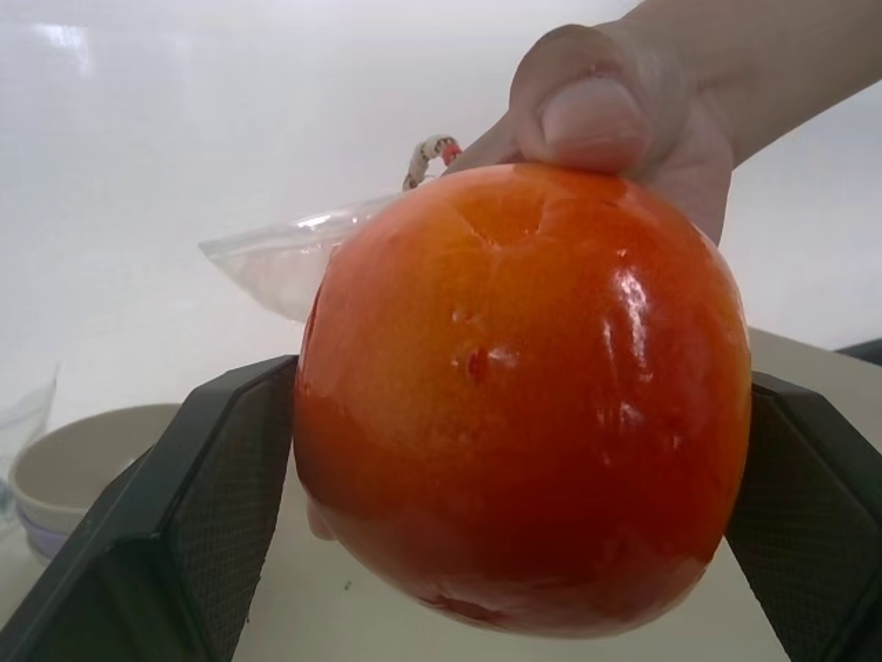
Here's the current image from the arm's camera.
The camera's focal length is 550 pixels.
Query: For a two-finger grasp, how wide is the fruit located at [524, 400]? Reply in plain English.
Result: The physical width of the fruit located at [524, 400] comes out to 63 millimetres.
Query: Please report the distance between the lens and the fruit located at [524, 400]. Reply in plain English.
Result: The fruit located at [524, 400] appears at a camera distance of 64 millimetres.
